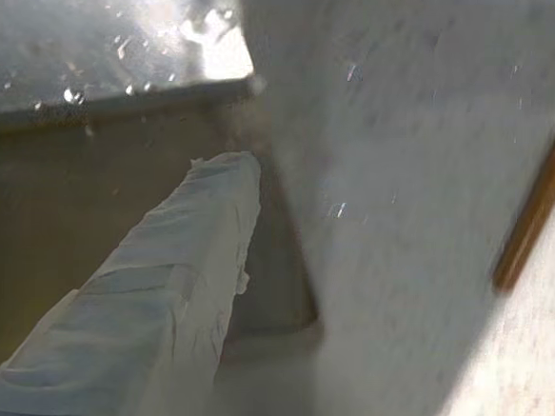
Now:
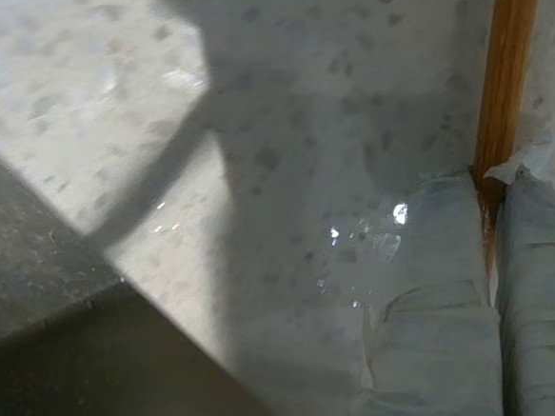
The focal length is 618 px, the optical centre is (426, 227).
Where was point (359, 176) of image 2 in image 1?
out of view
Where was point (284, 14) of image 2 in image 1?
out of view
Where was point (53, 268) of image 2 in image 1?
out of view
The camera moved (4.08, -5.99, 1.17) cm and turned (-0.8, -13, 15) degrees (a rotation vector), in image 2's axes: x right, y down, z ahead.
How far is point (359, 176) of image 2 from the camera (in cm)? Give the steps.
Match in image 1: out of view, so can't triangulate
Estimated depth ~ 12.8 cm
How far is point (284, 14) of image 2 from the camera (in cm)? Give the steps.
Match in image 1: out of view, so can't triangulate
Estimated depth ~ 10.8 cm
